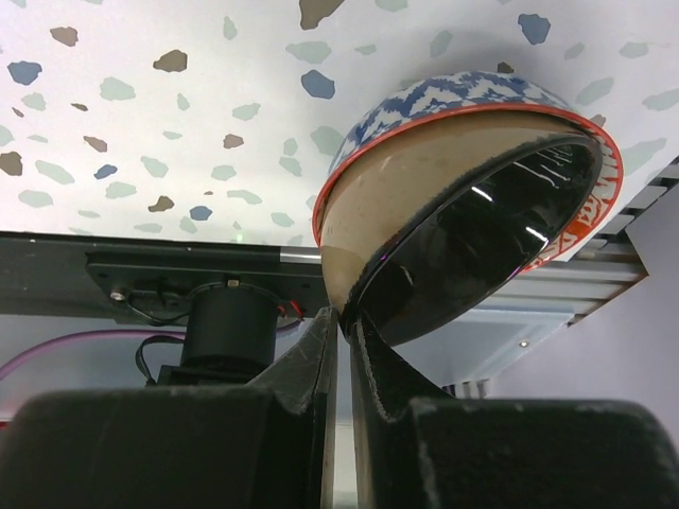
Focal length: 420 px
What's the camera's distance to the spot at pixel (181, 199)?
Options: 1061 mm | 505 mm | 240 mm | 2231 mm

240 mm

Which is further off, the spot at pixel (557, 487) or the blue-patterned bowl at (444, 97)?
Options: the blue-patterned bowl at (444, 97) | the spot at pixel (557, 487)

the blue-patterned bowl at (444, 97)

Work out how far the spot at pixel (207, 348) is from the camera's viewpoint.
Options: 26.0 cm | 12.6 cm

26.0 cm

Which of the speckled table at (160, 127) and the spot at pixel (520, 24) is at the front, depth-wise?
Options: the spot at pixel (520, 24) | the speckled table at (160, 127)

the spot at pixel (520, 24)

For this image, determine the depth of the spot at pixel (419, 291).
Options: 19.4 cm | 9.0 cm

19.4 cm

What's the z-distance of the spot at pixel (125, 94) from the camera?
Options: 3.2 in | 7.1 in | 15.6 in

7.1 in

